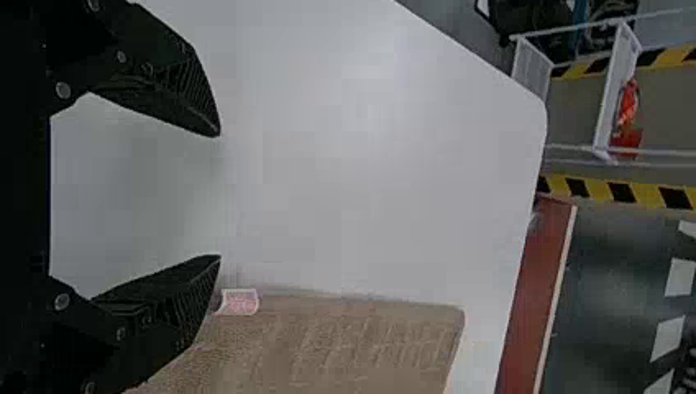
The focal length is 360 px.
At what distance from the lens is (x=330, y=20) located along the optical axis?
257 mm

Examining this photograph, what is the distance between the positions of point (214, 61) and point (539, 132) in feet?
1.355

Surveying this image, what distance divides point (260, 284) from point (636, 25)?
2.206 m

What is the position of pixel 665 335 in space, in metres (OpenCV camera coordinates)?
(4.680, 2.069, 5.198)

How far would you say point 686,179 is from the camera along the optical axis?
149.1cm

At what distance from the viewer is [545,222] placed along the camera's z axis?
2.344 m

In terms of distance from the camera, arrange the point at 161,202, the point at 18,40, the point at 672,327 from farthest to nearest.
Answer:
1. the point at 672,327
2. the point at 161,202
3. the point at 18,40

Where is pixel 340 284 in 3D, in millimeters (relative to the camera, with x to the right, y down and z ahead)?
(-6, 74, 294)

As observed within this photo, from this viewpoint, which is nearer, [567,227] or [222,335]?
[222,335]

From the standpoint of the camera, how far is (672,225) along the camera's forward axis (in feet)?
15.050

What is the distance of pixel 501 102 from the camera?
399 mm

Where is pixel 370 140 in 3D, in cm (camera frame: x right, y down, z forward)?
(1.8, -4.5, 29.2)

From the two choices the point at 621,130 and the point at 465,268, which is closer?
the point at 465,268

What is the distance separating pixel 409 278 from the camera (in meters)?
0.344

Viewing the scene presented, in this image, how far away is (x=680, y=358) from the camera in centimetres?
604.9

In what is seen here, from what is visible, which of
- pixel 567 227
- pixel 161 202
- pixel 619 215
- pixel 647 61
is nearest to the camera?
pixel 161 202

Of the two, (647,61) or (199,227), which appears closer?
(199,227)

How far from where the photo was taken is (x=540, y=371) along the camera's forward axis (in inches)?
102.94

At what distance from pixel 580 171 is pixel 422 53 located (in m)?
1.859

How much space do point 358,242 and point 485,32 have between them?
5.583 ft

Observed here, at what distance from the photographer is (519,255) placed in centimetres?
47.1

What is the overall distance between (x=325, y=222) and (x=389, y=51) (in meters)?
0.150

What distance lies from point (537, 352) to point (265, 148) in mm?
2952
